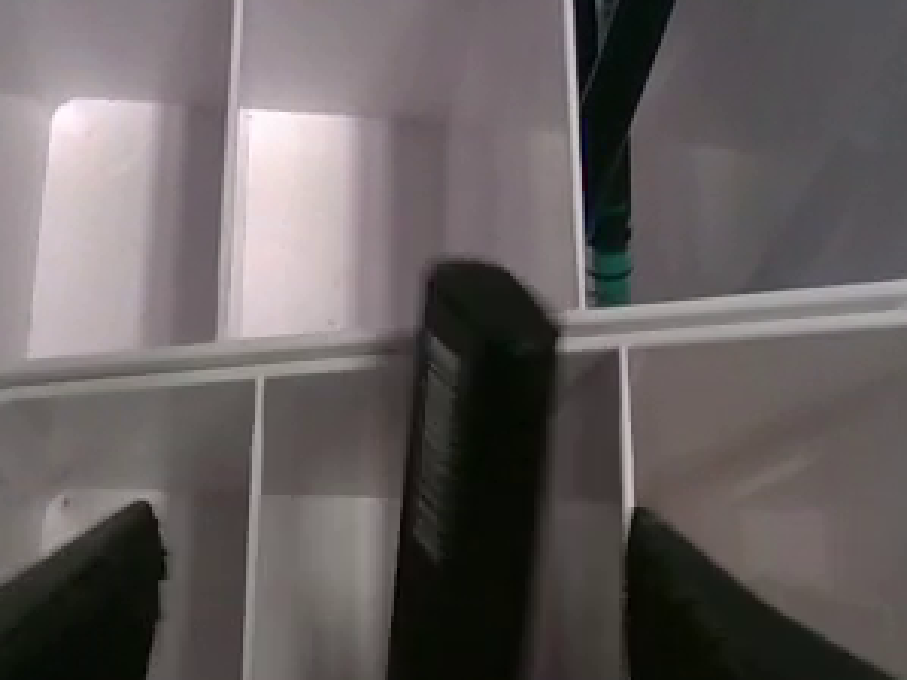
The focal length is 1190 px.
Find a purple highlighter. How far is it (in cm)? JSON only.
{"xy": [486, 341], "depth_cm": 13.7}
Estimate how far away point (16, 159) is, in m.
0.246
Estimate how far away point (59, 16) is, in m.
0.247
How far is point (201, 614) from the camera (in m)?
0.256
